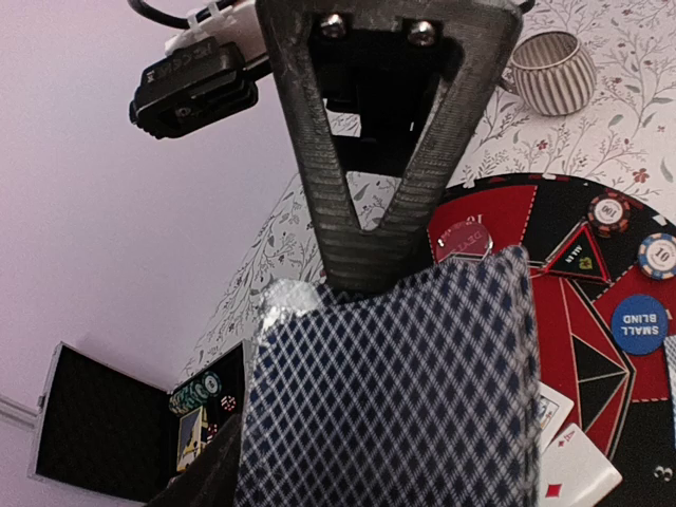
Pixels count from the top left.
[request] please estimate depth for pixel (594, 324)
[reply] Maybe 230 millimetres.
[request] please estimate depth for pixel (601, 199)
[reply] Maybe 259 millimetres.
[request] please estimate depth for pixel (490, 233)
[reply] Maybe 340 millimetres.
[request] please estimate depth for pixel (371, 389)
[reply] Maybe 67 millimetres.
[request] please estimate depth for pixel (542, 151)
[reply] Maybe 344 millimetres.
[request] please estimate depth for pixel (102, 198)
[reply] Maybe 485 millimetres.
